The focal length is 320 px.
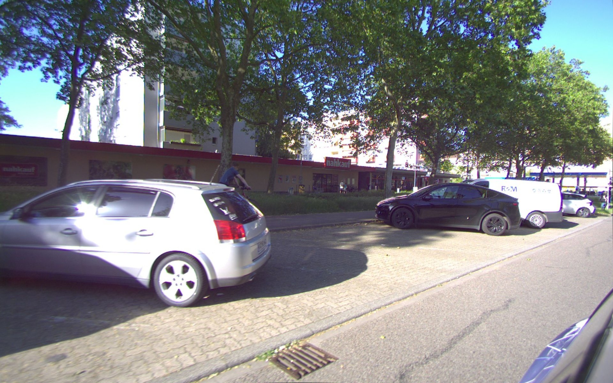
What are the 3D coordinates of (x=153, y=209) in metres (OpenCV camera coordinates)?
(-1.83, 0.26, 3.91)

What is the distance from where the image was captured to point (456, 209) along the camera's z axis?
1041cm

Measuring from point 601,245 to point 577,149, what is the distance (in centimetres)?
3498

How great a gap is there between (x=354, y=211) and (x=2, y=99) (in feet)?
204

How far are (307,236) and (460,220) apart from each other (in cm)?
545

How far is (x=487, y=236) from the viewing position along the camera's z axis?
9420mm

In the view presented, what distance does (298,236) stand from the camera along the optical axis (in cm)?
824

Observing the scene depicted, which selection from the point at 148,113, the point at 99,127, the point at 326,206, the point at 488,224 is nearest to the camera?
the point at 488,224

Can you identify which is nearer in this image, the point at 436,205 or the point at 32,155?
the point at 436,205

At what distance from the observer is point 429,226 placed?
1119 cm

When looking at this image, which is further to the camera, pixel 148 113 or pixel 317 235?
pixel 148 113

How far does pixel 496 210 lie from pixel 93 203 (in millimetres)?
11268

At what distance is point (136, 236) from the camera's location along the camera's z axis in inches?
151

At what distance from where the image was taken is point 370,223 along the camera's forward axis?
37.0ft

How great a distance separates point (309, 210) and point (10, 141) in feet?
66.1

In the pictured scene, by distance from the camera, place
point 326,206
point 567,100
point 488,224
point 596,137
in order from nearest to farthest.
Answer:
point 488,224 → point 326,206 → point 567,100 → point 596,137

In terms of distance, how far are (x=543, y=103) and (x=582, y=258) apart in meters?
32.9

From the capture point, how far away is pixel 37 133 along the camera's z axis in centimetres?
2106

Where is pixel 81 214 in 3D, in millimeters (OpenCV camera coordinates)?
(-2729, 315, 3918)

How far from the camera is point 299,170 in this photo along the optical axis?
3905 centimetres

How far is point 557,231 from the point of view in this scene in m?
11.2

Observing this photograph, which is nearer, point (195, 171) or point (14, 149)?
point (14, 149)

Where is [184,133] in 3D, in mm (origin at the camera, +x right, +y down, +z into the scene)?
(-11884, -5316, 31962)
